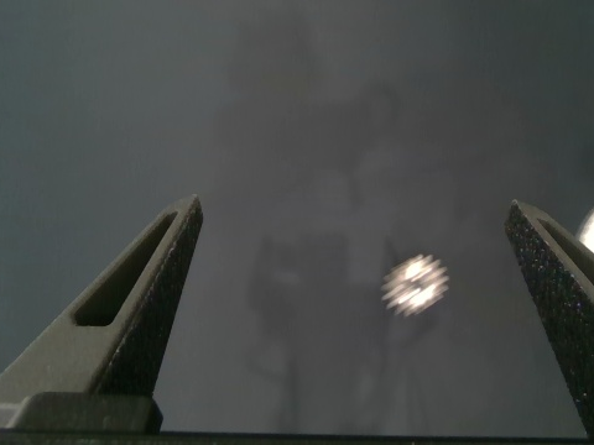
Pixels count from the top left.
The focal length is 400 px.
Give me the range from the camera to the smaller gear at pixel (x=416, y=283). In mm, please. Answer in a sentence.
Seen from the camera, the smaller gear at pixel (x=416, y=283) lies at a depth of 341mm.

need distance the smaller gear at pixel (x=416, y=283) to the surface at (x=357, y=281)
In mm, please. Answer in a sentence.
The vector from the smaller gear at pixel (x=416, y=283) to the surface at (x=357, y=281) has a length of 51mm.

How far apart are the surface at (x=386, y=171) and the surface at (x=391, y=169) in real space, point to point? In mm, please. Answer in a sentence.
The segment joining the surface at (x=386, y=171) and the surface at (x=391, y=169) has a length of 4mm.

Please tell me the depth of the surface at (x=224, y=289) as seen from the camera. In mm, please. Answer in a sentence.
The distance from the camera to the surface at (x=224, y=289) comes out to 350mm.

